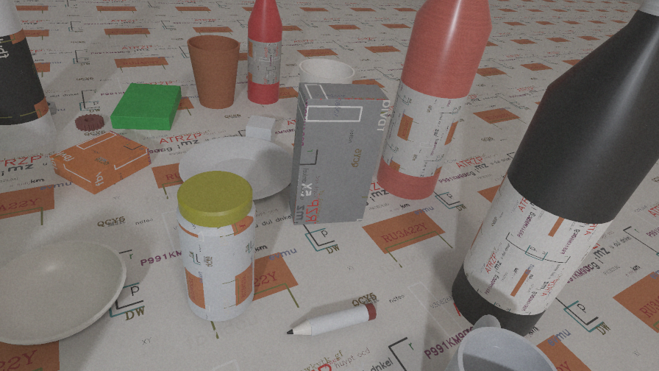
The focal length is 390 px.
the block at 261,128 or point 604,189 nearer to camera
point 604,189
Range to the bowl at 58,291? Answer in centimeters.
about 36.3 centimeters
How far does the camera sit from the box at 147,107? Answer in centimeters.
about 62.5 centimeters
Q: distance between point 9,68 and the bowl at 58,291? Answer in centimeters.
about 29.8 centimeters
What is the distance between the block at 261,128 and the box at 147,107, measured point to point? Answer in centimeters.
about 19.8 centimeters
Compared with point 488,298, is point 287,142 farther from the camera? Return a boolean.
true
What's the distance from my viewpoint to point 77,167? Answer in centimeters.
about 47.4 centimeters
